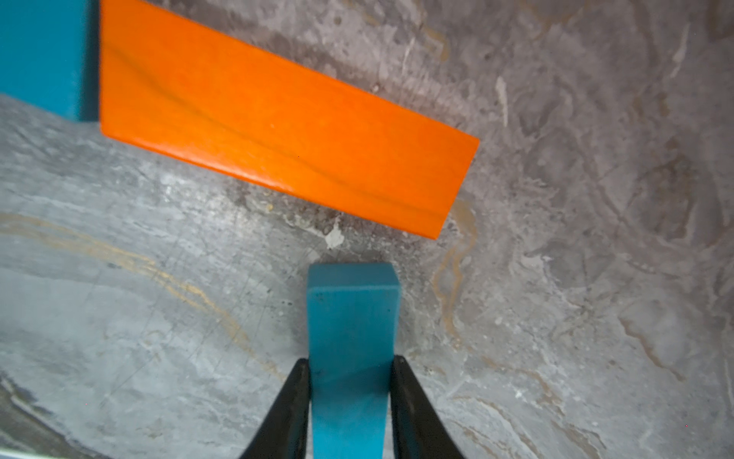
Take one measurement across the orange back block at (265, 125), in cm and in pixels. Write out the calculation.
Real span: about 9.6 cm
Opposite edges: (100, 58), (453, 202)
Span in the image = sqrt((453 - 100)^2 + (202 - 58)^2) = 381 px
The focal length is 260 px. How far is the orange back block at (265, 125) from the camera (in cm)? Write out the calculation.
Depth = focal length * real span / span in the image = 260 * 9.6 / 381 = 6.6 cm
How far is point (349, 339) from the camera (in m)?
0.080
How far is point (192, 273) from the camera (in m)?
0.093
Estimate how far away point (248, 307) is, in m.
0.097
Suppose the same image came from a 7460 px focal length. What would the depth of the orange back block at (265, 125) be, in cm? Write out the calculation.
Depth = focal length * real span / span in the image = 7460 * 9.6 / 381 = 188.0 cm
